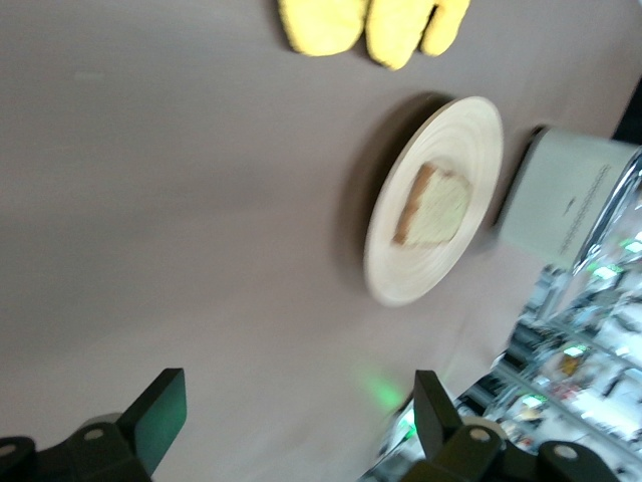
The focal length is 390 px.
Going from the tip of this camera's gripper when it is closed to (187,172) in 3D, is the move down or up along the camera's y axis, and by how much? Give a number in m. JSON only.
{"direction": "up", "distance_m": 0.119}

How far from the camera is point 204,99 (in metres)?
0.28

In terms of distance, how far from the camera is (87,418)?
0.33 m

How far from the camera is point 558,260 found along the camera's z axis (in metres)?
0.74

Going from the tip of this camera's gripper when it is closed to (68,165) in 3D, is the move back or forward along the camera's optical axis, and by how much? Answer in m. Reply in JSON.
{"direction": "forward", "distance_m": 0.078}

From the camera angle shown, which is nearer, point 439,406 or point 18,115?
point 439,406

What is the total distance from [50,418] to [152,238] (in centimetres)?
16.6

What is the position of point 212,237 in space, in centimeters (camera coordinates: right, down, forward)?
(-9.9, -0.7, 34.2)

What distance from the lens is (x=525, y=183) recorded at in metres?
0.77

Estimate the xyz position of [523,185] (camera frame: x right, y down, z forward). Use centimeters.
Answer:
(39.6, -11.9, 76.9)

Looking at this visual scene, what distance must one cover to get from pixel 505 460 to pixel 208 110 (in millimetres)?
281

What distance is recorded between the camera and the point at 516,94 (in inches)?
25.08

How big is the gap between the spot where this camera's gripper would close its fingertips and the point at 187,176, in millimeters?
204

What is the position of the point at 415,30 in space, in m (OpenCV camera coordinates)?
(0.087, -0.205, 0.368)

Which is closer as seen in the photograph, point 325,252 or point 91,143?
point 91,143

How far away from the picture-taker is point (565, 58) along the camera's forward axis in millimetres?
712

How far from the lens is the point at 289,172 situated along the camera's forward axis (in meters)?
0.37

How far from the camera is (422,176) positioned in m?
0.49

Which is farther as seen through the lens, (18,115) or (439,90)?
(439,90)

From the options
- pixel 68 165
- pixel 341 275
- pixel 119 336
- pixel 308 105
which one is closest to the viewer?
pixel 68 165

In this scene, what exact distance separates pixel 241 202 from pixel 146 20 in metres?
0.15

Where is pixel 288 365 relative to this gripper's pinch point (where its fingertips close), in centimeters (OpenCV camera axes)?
(-3.7, 9.6, 35.0)

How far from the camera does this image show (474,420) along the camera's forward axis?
4.80 inches

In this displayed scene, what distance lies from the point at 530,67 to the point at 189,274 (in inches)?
24.66

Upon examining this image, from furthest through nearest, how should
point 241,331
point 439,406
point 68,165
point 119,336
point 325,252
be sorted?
point 325,252
point 241,331
point 119,336
point 68,165
point 439,406

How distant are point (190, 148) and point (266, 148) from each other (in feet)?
0.23

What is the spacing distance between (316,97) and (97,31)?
18.2 centimetres
